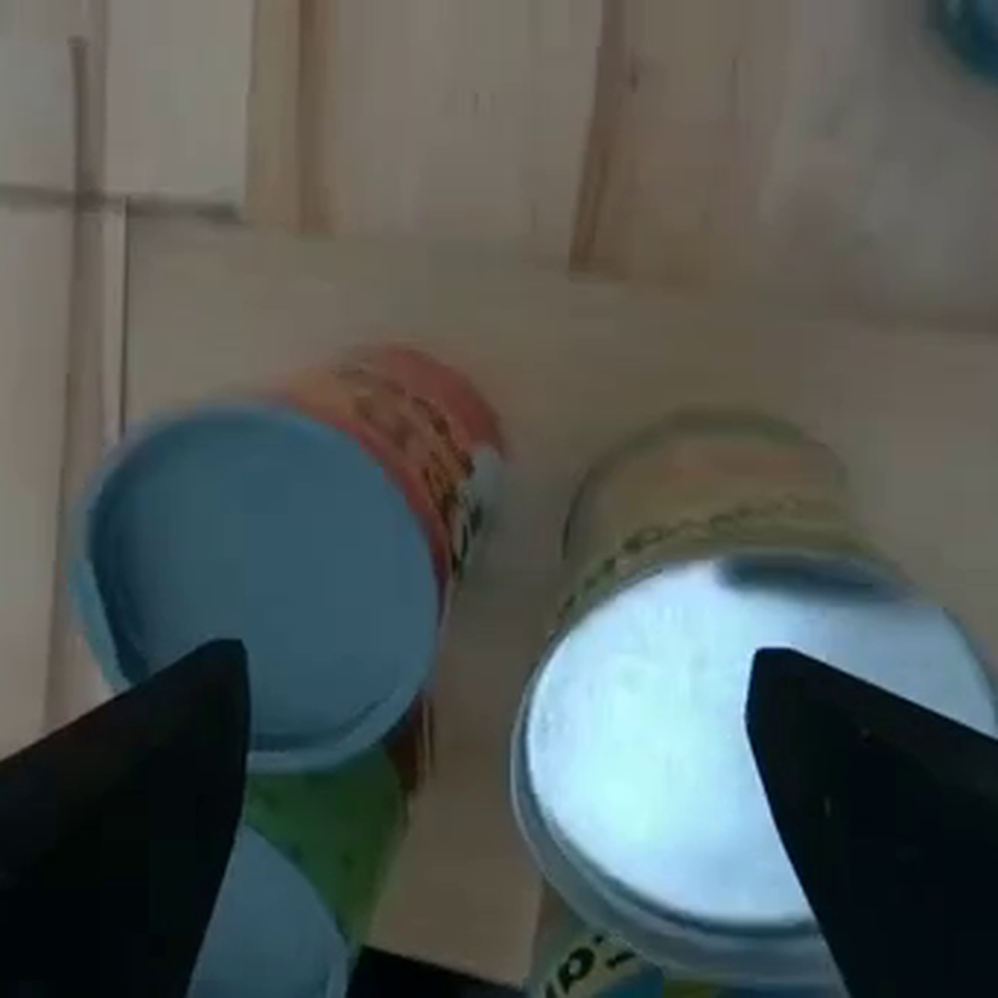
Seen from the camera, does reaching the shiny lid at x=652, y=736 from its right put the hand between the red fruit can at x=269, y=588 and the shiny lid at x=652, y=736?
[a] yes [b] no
b
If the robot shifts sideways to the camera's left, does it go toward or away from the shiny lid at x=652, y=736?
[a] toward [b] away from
b
